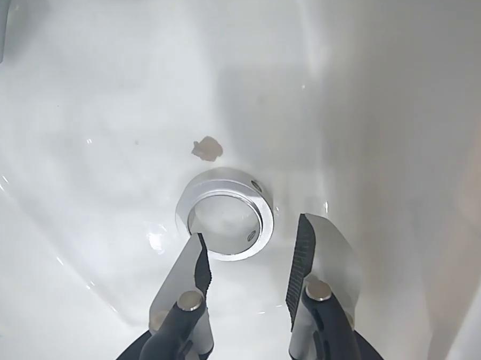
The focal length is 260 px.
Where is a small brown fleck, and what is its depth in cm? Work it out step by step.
Pixel: (208, 148)
Endpoints: (194, 141), (220, 156)
Size in the image = √((220 - 194)² + (156 - 141)²) = 30 px
Real size ≈ 1.4 cm
Distance = focal length × real size / size in the image = 260 × 1.4 / 30 = 12.1 cm
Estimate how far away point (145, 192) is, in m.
0.140
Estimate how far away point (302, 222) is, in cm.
11.8
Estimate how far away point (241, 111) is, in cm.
11.5
